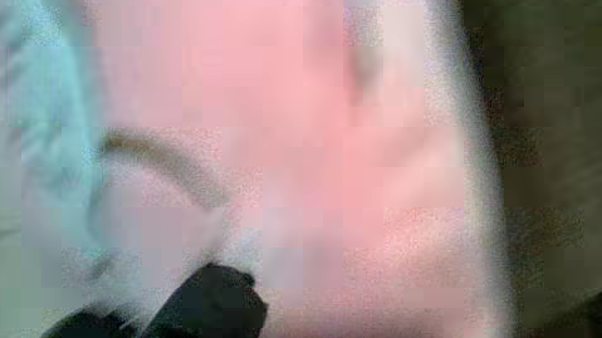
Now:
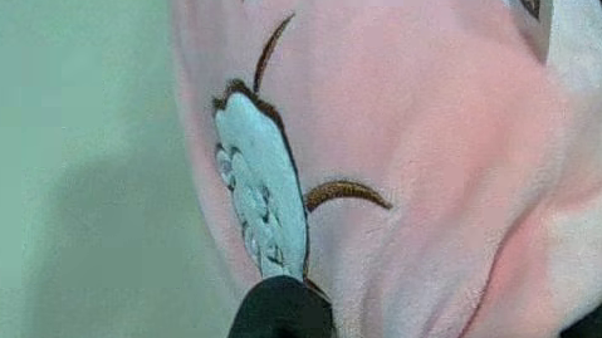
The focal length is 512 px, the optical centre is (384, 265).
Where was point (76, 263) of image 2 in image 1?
out of view
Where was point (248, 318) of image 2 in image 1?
on the gripper
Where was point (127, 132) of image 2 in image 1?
out of view
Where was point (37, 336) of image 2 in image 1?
out of view
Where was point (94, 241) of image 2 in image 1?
out of view
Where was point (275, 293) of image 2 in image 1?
on the gripper
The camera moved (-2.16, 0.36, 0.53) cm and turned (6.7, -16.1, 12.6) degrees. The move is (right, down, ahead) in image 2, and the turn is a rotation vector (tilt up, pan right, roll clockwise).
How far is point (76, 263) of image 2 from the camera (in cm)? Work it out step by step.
Match in image 1: out of view, so can't triangulate
Depth by eye ≈ 47.3 cm
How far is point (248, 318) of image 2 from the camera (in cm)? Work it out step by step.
Match in image 1: it moves with the camera, so can't triangulate
Depth by eye ≈ 7.6 cm
